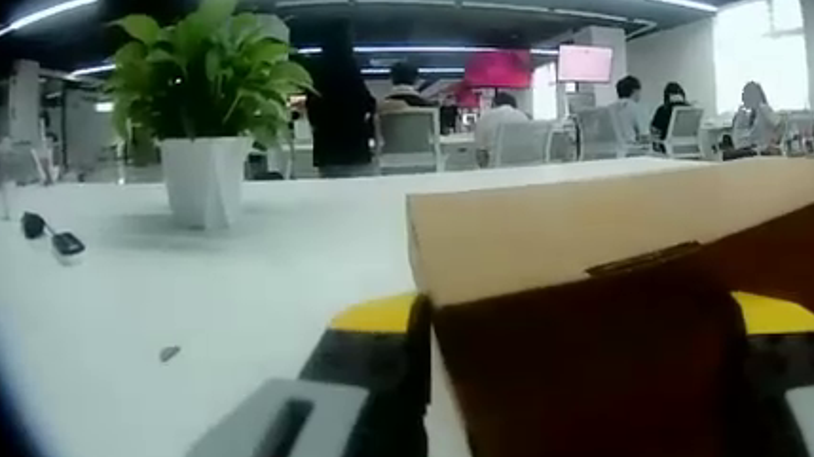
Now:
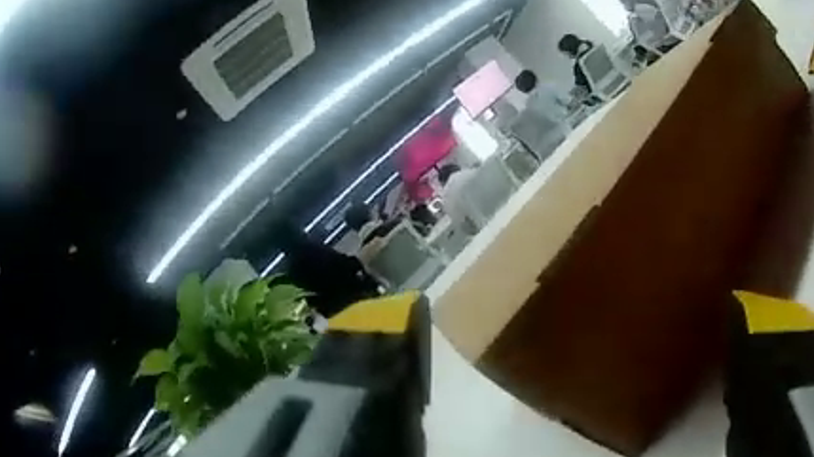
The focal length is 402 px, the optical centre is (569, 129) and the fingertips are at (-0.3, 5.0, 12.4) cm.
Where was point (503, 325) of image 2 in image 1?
[482, 296]
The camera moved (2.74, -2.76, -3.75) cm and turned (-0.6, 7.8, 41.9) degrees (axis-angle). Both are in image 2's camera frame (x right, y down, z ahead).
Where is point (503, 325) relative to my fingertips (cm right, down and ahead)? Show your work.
Match in image 1: (482, 296)
Lens distortion: too large to triangulate
Estimated depth ≈ 13.3 cm
Right of the camera ≈ -2.4 cm
Down from the camera ≈ 7.2 cm
From the fingertips = (right, down, depth) − fingertips = (-2.4, 7.2, 13.3) − (-0.3, 5.0, 12.4) = (-2.1, 2.2, 0.9) cm
If I closed now, would that point be between the fingertips? no
